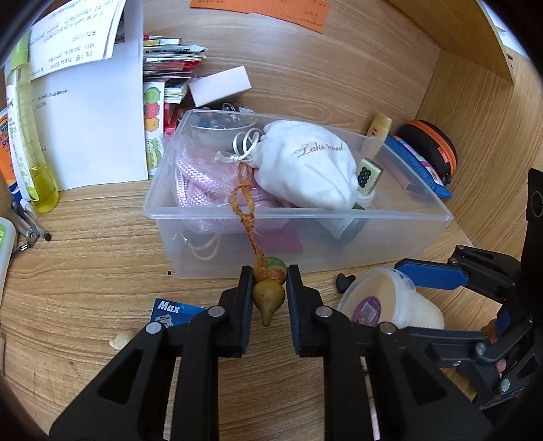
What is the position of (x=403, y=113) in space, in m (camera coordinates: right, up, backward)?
(0.303, 0.247, -0.365)

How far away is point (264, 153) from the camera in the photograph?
0.148 metres

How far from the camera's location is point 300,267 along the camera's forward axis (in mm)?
157

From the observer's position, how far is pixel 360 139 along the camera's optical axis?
9.66 inches

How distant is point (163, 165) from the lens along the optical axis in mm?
110

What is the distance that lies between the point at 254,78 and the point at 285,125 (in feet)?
0.584

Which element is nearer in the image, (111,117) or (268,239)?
(268,239)

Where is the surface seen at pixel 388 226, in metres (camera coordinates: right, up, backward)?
(0.082, -0.004, -0.130)

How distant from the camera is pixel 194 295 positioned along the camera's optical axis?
0.436 ft

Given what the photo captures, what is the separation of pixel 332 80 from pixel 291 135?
0.249 meters

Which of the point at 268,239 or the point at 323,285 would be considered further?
the point at 323,285

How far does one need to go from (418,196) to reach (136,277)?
286mm

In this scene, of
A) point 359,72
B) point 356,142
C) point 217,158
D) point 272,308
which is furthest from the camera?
point 359,72

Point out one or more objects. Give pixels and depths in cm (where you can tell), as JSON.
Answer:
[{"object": "orange braided cord", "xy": [243, 200]}, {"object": "small olive gourd charm", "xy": [268, 299], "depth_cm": 10.0}, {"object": "white pouch", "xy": [305, 170], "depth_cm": 12.6}, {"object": "blue Max box", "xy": [173, 310], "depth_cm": 11.3}, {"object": "clear plastic bin", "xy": [339, 214]}, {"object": "orange-rimmed case", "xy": [431, 149], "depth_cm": 30.4}]

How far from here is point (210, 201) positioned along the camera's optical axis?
0.117 m

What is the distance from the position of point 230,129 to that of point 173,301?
0.573 ft

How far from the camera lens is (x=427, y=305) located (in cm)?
8.9

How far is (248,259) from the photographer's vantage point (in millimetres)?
132
